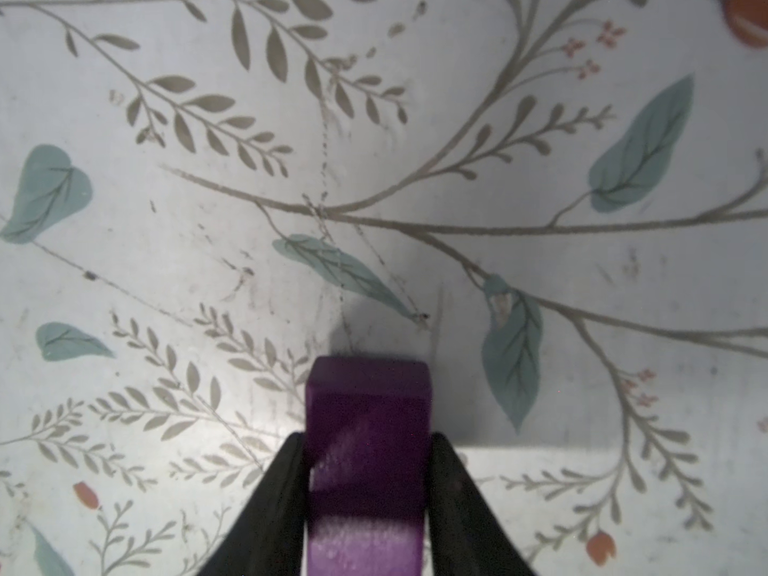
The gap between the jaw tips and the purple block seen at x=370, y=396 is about 24 mm.
